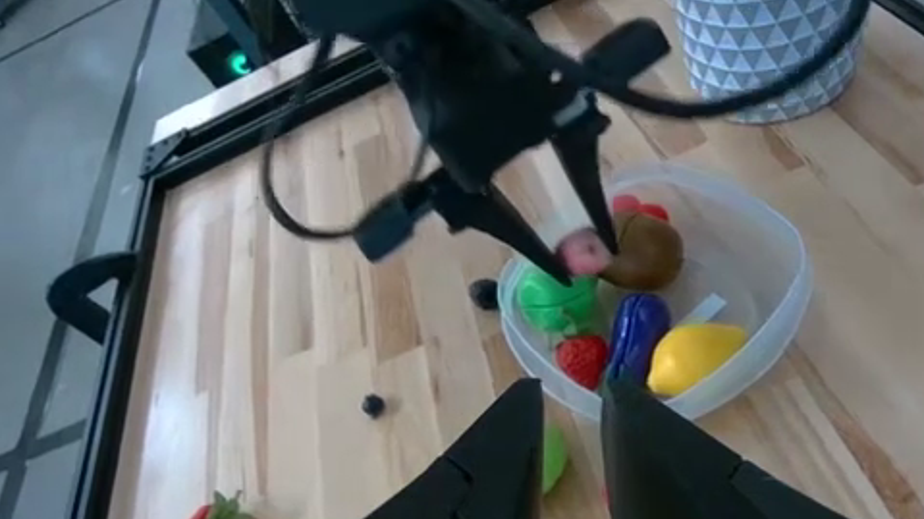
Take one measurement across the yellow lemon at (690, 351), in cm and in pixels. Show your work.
Physical size ≈ 3.3 cm
Endpoints: (673, 328), (709, 376)
Size in the image = √((709 − 673)² + (376 − 328)²) = 60 px
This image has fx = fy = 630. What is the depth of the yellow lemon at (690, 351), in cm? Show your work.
Depth = focal length × physical size ÷ size in the image = 630 × 3.3 ÷ 60 = 34.6 cm
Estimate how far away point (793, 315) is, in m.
0.350
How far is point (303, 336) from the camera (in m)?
0.512
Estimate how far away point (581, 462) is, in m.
0.372
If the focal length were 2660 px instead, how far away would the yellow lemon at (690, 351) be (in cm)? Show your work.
Depth = focal length × physical size ÷ size in the image = 2660 × 3.3 ÷ 60 = 146.3 cm
